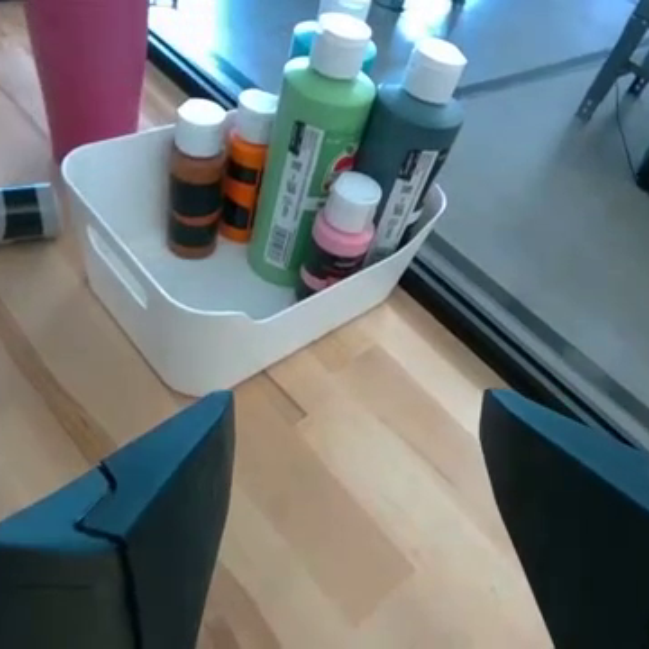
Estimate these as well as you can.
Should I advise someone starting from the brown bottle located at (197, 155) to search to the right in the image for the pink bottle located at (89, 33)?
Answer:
No
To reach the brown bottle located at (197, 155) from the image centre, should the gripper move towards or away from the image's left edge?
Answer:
Towards
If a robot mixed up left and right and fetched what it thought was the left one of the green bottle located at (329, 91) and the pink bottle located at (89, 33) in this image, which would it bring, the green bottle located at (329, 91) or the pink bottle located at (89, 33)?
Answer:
The green bottle
